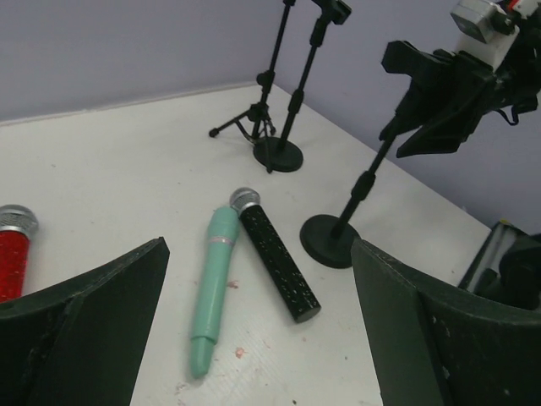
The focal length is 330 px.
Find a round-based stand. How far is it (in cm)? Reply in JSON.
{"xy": [331, 251], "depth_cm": 52.8}
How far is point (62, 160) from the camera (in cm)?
53.8
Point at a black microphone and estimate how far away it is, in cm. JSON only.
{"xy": [297, 295], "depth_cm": 42.8}
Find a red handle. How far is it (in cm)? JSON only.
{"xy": [13, 243], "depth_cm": 36.7}
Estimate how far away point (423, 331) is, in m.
0.080
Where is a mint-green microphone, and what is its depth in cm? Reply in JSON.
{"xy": [222, 233], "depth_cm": 46.1}
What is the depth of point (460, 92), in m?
0.351
